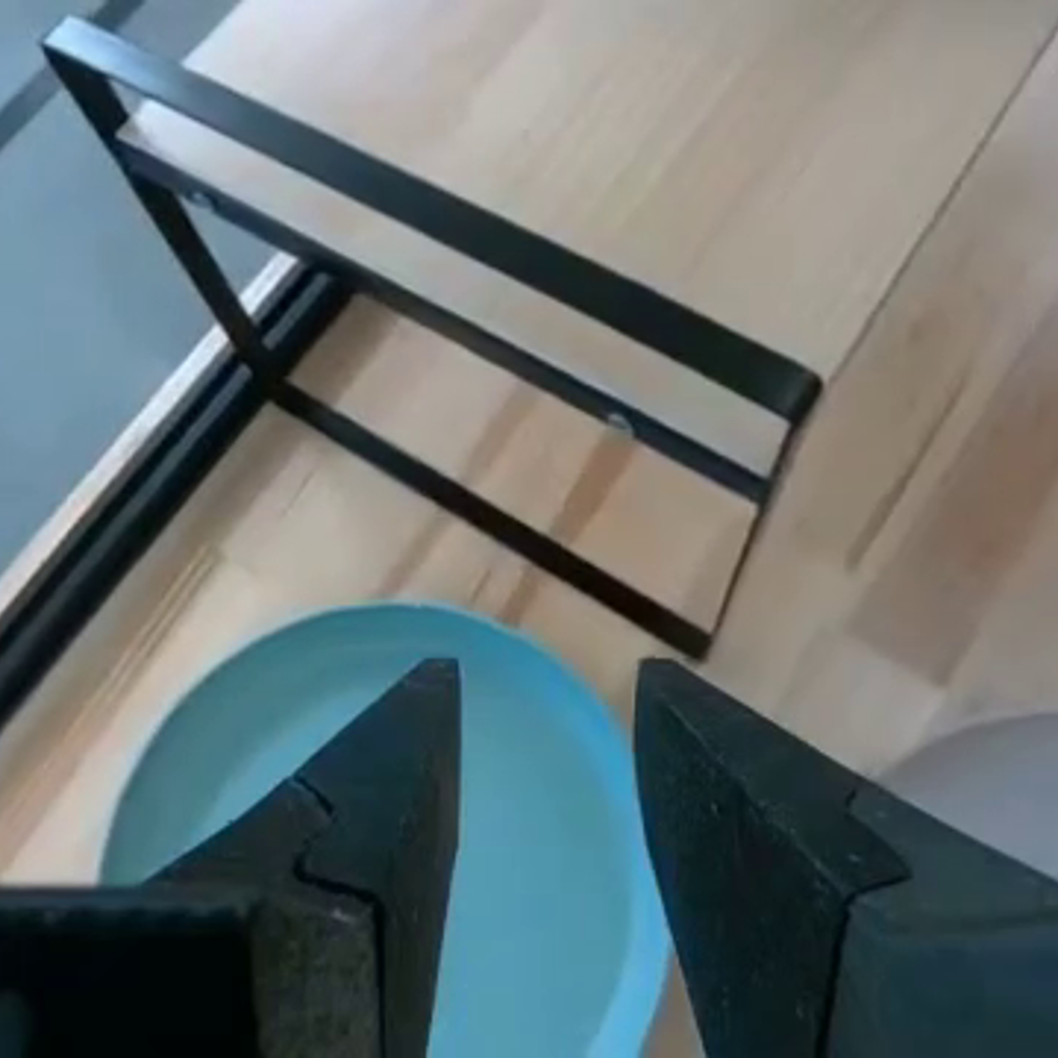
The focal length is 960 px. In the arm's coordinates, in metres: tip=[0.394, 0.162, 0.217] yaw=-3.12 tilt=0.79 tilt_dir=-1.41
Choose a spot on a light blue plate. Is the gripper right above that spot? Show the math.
Light blue plate: at (556, 950)
Spot straight below the gripper: (604, 879)
Error right in the picture ≈ -0.015 m
Error up in the picture ≈ -0.022 m
Picture right, in the arm's axes = (cos(yaw), sin(yaw)) = (cos(-3.12), sin(-3.12)) = (-1.000, -0.022)
Picture up, in the arm's axes = (-sin(yaw), cos(yaw)) = (0.022, -1.000)
Move = error right × picture right + error up × picture up = -0.015 × (-1.000, -0.022) + (-0.022) × (0.022, -1.000) = (0.015, 0.022) m
Goal = tip + move = (0.394, 0.162) + (0.015, 0.022) = (0.409, 0.184) m
Length of the move = √(0.015² + 0.022²) = 0.027 m
Lined up (within 0.02 m)? 0.027 ≥ 0.02, so no
